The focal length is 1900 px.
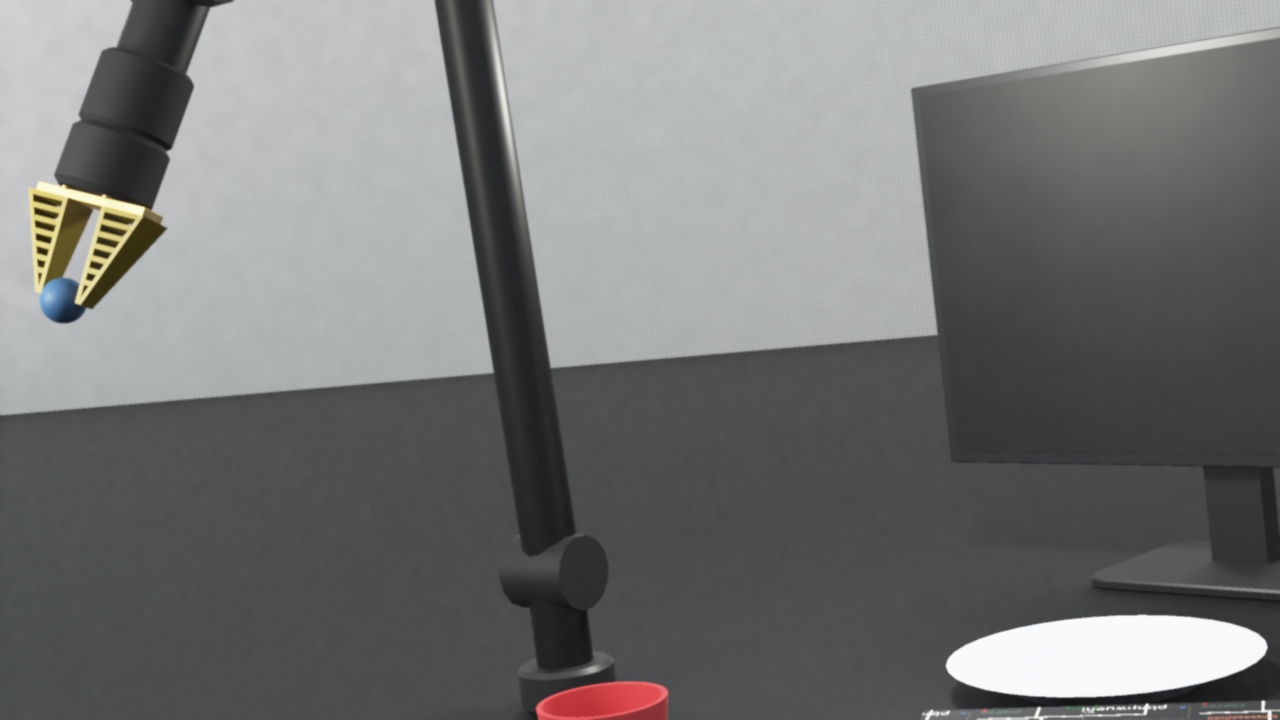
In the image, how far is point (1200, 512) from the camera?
2021 mm

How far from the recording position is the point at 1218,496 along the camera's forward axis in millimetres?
1717

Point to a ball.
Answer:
(61, 301)

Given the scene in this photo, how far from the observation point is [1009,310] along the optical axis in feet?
6.045

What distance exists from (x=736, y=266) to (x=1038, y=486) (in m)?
2.648

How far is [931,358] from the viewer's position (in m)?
4.119

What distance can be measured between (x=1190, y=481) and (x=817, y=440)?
85.1 centimetres

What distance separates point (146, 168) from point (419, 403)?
132.87 inches

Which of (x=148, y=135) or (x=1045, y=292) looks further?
(x=1045, y=292)

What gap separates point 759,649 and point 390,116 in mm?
3833

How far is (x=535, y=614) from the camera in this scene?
4.976ft

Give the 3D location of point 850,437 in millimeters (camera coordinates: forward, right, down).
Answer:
(2974, 329, 121)

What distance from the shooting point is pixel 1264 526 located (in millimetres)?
1689

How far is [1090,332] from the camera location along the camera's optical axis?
1.779 metres

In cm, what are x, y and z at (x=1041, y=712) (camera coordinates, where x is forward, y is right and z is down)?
(126.8, 26.8, 23.5)

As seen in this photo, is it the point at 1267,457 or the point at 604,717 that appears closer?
the point at 604,717

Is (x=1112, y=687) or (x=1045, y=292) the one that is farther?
(x=1045, y=292)

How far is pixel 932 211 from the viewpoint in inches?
74.54
